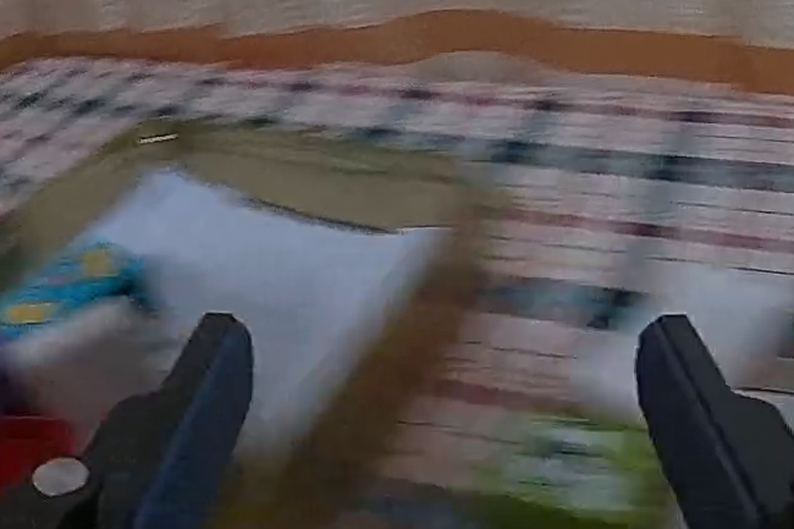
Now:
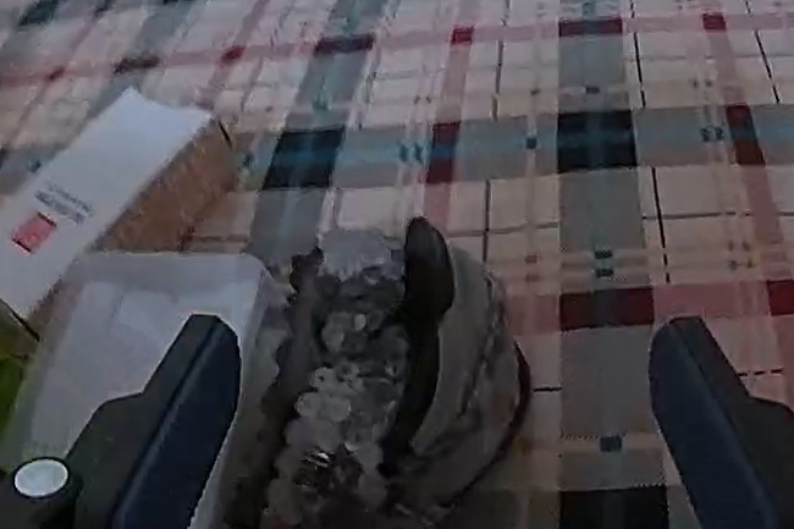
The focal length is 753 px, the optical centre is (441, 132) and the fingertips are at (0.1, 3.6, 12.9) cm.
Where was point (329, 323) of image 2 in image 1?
out of view
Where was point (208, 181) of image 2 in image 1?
[776, 345]
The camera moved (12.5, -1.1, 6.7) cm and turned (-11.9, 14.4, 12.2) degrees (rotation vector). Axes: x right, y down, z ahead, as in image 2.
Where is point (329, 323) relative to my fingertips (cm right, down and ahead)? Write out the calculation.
Match in image 1: out of view, so can't triangulate
Depth ≈ 14.0 cm
Right of the camera ≈ -2.2 cm
Down from the camera ≈ 3.7 cm
Offset = (right, down, depth) - fingertips = (-2.2, 3.7, 14.0) - (0.1, 3.6, 12.9) = (-2.3, 0.1, 1.1) cm
Would closing now pinch that exact spot? maybe
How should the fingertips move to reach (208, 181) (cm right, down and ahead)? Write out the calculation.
Match in image 1: (776, 345)
Lens distortion: too large to triangulate
Depth ≈ 20.0 cm
Right of the camera ≈ -6.4 cm
Down from the camera ≈ 1.4 cm
Offset = (right, down, depth) - fingertips = (-6.4, 1.4, 20.0) - (0.1, 3.6, 12.9) = (-6.5, -2.2, 7.1) cm
Would closing now pinch that exact spot? no
